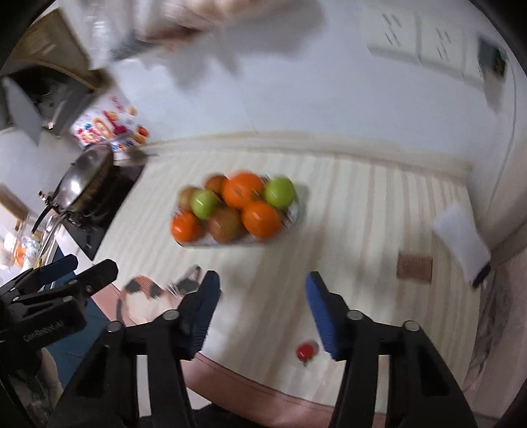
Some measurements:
Estimate the true distance between the brown card near (412, 266) and the small orange near (260, 219).
10.9 inches
Grasp planning: width of the small orange near (260, 219)?
2.8 inches
For this image, determine the depth of the small orange near (260, 219).
12.9 inches
